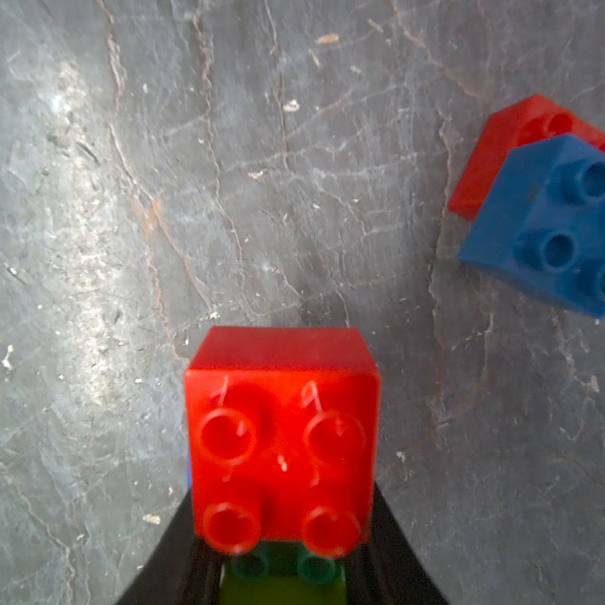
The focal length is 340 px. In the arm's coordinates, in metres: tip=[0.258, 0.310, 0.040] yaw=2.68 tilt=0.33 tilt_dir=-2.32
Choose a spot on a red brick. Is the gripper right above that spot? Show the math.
Red brick: at (282, 434)
Going straight down, the gripper lands at: (280, 488)
Offset right in the picture ≈ -0.003 m
Offset up in the picture ≈ 0.034 m
Picture right, in the arm's axes = (cos(yaw), sin(yaw)) = (cos(2.68), sin(2.68)) = (-0.895, 0.445)
Picture up, in the arm's axes = (-sin(yaw), cos(yaw)) = (-0.445, -0.895)
Move = offset right × picture right + offset up × picture up = -0.003 × (-0.895, 0.445) + 0.034 × (-0.445, -0.895) = (-0.012, -0.032) m
Goal = tip + move = (0.258, 0.310) + (-0.012, -0.032) = (0.246, 0.278) m
Length of the move = √((-0.012)² + (-0.032)²) = 0.034 m
Lined up (within 0.02 m)? 0.034 ≥ 0.02, so no
